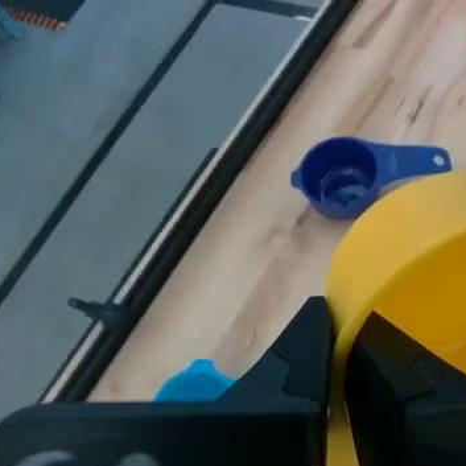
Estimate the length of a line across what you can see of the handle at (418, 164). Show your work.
Actual size ≈ 6.9 cm
Opposite edges: (376, 164), (450, 164)
Apparent size = 450 − 376 = 74 px
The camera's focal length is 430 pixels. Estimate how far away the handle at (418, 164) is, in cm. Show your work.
Depth = focal length × actual size ÷ apparent size = 430 × 6.9 ÷ 74 = 40.1 cm
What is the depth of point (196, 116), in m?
1.77
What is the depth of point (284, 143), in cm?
50.5
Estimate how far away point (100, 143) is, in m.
1.91
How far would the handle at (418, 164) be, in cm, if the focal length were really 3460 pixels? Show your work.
Depth = focal length × actual size ÷ apparent size = 3460 × 6.9 ÷ 74 = 322.6 cm
